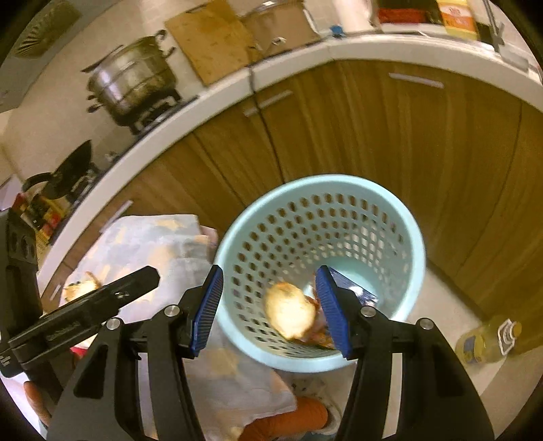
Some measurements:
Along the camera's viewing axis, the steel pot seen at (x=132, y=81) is 42.6 cm out.
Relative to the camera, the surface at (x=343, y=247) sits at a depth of 39.5 cm.
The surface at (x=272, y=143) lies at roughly 54.5 cm from the camera.
